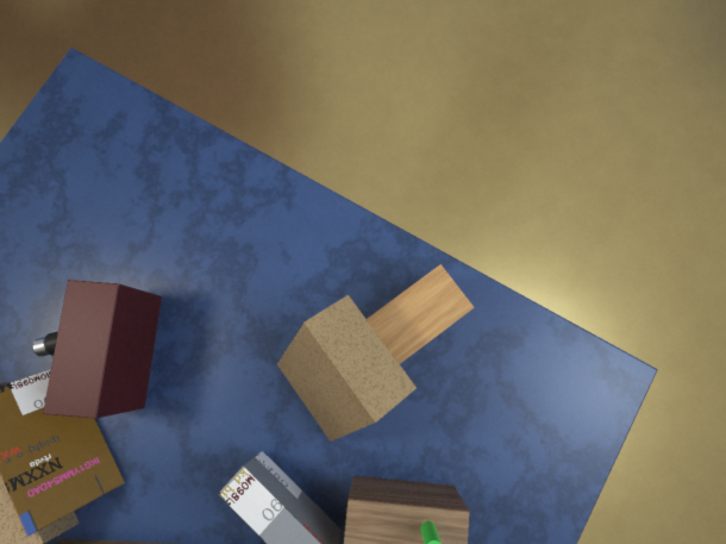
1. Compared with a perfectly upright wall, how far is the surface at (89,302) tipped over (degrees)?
90
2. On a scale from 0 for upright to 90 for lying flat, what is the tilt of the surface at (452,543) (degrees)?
90
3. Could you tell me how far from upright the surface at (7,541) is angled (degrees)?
90
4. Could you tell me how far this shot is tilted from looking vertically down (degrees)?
11
